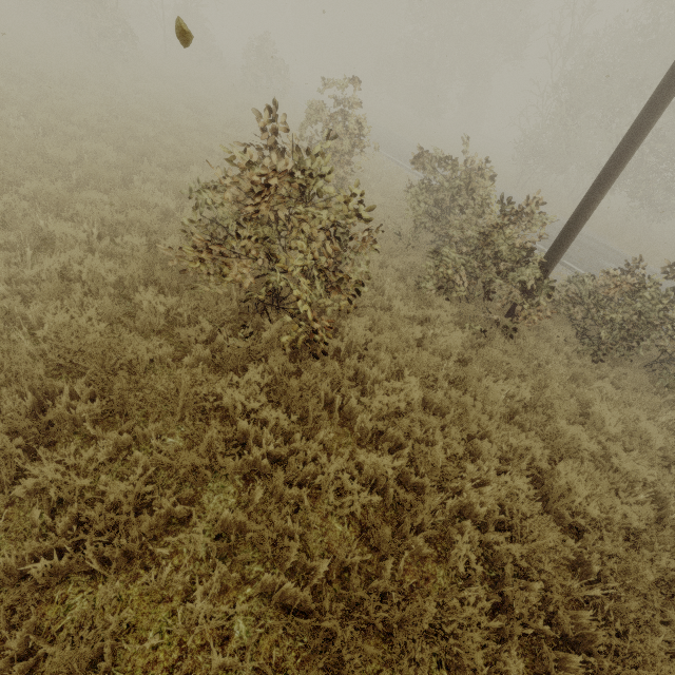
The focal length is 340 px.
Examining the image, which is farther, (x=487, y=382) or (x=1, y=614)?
(x=487, y=382)

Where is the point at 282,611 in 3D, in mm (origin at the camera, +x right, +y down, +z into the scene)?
(-488, 2414, 2977)

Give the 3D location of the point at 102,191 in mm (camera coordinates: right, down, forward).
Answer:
(-4960, -3087, 7133)

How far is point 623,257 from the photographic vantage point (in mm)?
15492

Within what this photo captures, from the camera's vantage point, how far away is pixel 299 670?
2729 mm

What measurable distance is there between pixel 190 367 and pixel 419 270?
587cm

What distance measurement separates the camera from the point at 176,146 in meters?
9.86

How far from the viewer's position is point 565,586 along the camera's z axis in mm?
3746

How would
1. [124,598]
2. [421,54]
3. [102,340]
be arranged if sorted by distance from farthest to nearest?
[421,54]
[102,340]
[124,598]

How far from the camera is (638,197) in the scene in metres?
18.3

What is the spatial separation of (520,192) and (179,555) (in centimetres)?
2593

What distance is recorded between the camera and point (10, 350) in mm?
3826

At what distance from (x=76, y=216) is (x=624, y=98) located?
27998mm

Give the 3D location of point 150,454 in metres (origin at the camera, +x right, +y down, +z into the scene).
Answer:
(-1.87, 1.16, 3.37)

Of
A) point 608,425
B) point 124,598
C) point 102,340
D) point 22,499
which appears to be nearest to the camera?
point 124,598

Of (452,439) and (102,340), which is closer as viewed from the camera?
(102,340)

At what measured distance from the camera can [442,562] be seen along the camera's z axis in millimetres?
3662

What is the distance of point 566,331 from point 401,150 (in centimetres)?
1731

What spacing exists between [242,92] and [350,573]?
956 inches

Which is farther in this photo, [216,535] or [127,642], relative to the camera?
[216,535]
